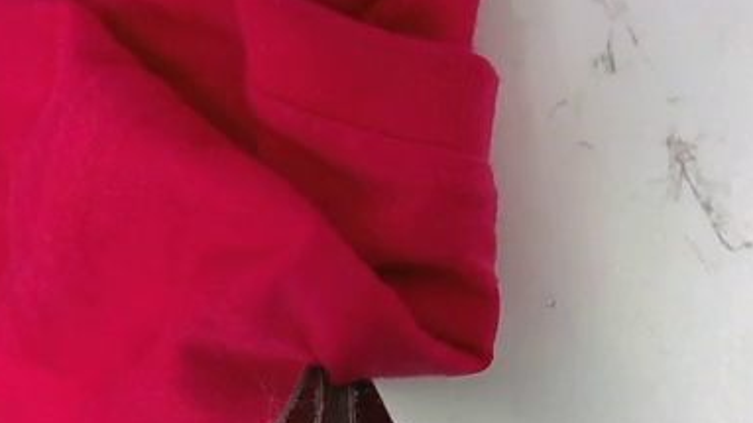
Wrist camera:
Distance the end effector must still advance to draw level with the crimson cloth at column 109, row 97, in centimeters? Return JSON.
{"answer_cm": 4.6}
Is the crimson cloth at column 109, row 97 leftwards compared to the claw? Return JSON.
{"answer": true}
